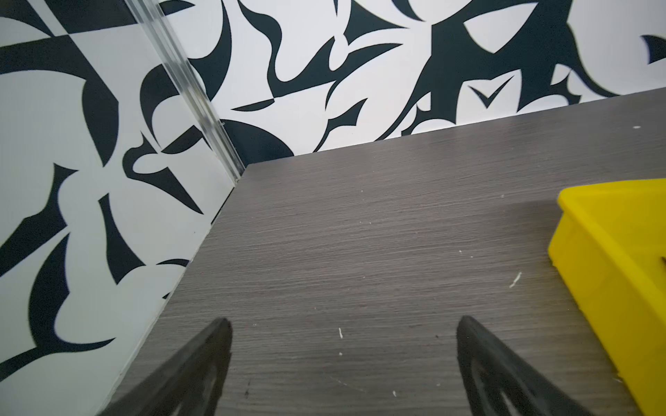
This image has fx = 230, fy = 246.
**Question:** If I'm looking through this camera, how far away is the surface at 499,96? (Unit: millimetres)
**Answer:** 486

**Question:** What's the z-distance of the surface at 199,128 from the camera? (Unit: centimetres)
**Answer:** 52.4

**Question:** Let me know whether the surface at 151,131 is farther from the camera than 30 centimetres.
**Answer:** yes

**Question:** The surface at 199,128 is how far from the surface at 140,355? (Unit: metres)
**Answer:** 0.418

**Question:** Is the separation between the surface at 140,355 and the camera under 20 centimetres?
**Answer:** no

